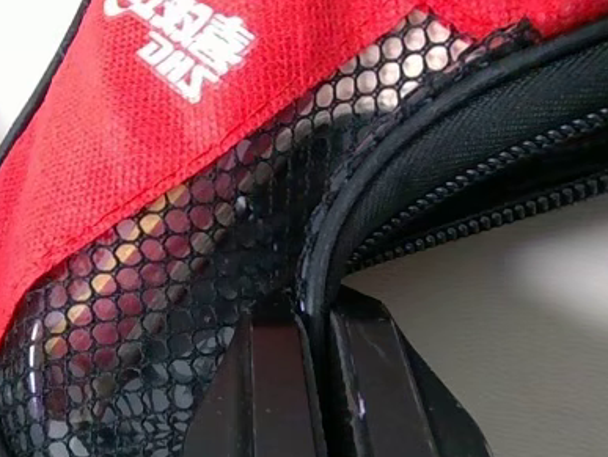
Please tell me the depth of pixel (311, 57) as seen from the camera. Use mm. Answer: Pixel (311, 57) is at a depth of 101 millimeters.
what is distance of pixel (63, 343) to the camera
Use mm. Answer: Measured from the camera, pixel (63, 343) is 107 millimeters away.
pixel (321, 385) or pixel (16, 371) nearer to camera Answer: Between pixel (321, 385) and pixel (16, 371), the one that comes first in depth is pixel (321, 385).
What distance separates pixel (217, 319) from the camera (mm)? Answer: Measured from the camera, pixel (217, 319) is 102 millimeters away.
Give me the range from the camera to pixel (274, 102). Use mm. Answer: Pixel (274, 102) has a depth from the camera of 101 millimeters.
